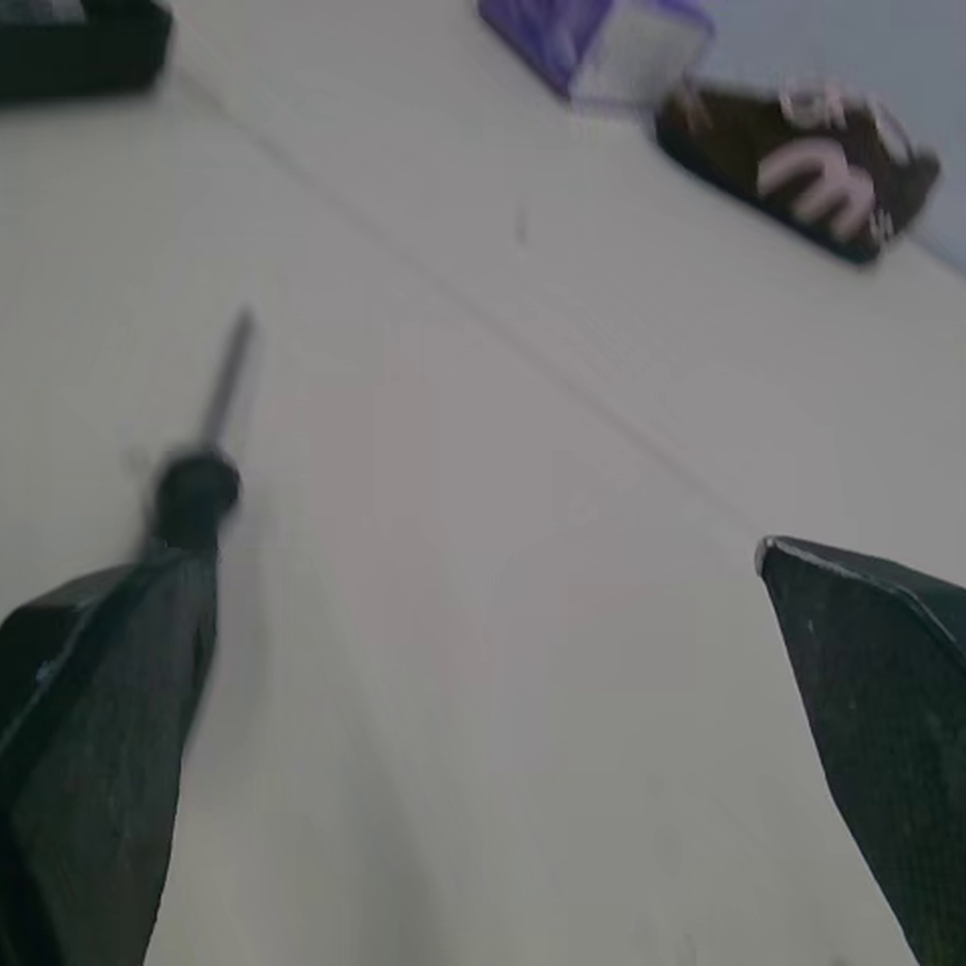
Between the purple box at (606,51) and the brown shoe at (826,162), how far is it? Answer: 0.145 metres
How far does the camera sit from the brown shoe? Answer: 0.446 metres
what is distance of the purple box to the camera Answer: 0.475 metres
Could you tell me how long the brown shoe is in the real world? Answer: 0.151 metres
